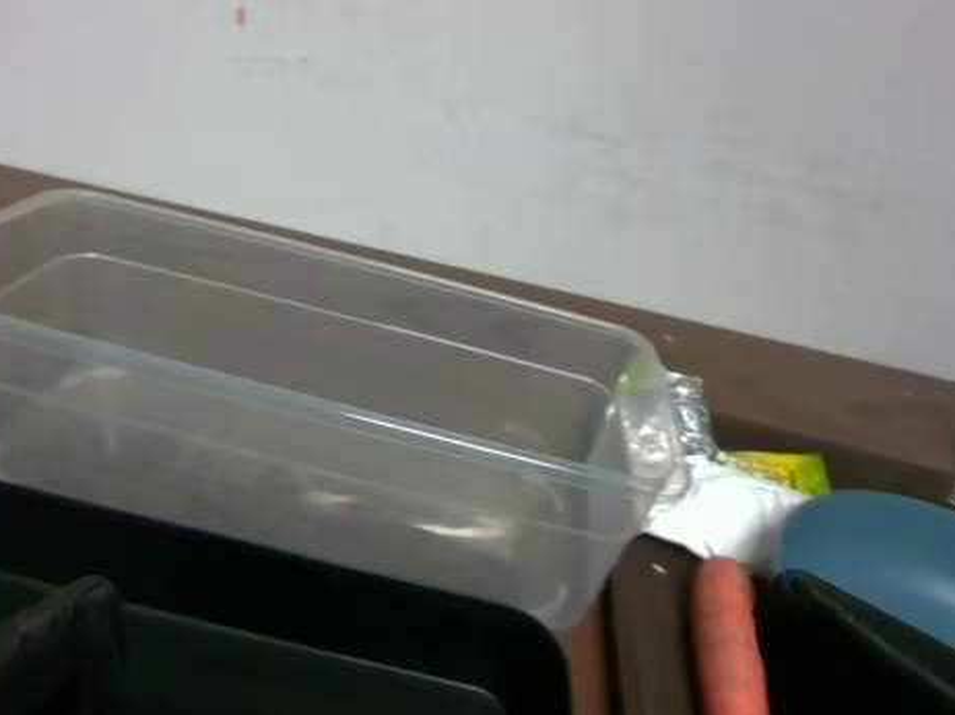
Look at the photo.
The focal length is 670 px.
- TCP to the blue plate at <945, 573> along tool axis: 0.198m.
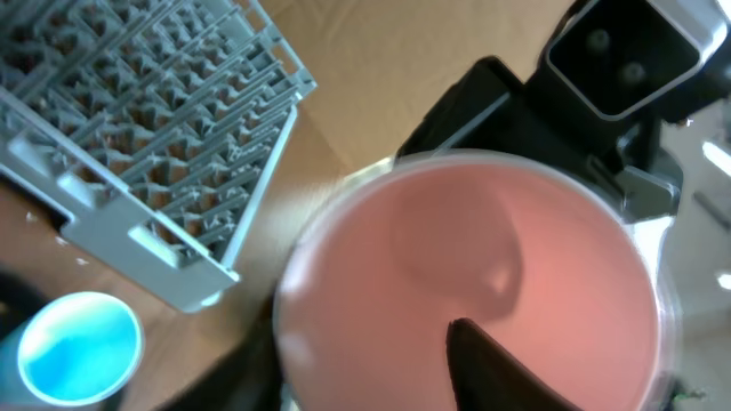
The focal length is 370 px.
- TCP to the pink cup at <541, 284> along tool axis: 0.015m.
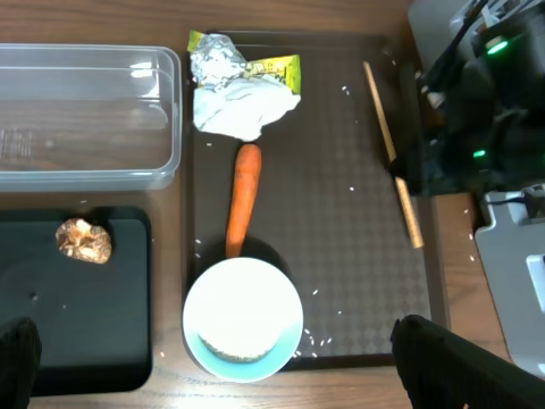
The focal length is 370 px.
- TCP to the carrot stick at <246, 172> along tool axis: 0.319m.
